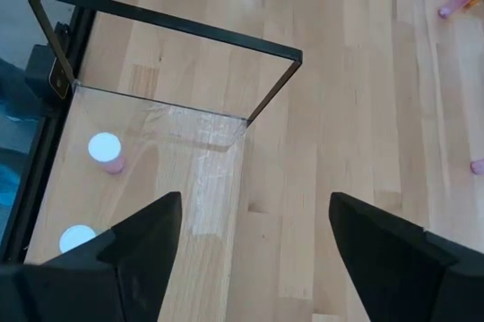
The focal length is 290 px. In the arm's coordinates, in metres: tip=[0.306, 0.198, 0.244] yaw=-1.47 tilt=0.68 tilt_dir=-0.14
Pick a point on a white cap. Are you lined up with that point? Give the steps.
White cap: pixel (105, 147)
Spot straight below the gripper: (196, 234)
Gap right in the image ~ -0.087 m
Gap up in the image ~ 0.068 m
Image right, in the arm's axes = (cos(yaw), sin(yaw)) = (cos(-1.47), sin(-1.47)) = (0.101, -0.995)
Image up, in the arm's axes = (-sin(yaw), cos(yaw)) = (0.995, 0.101)
Move = gap right * image right + gap up * image up = -0.087 * (0.101, -0.995) + 0.068 * (0.995, 0.101) = (0.059, 0.093) m
New position = tip + move = (0.306, 0.198) + (0.059, 0.093) = (0.365, 0.291) m
Length of the move = sqrt(0.059**2 + 0.093**2) = 0.110 m
Lined up (within 0.02 m)? 0.110 >= 0.02, so no
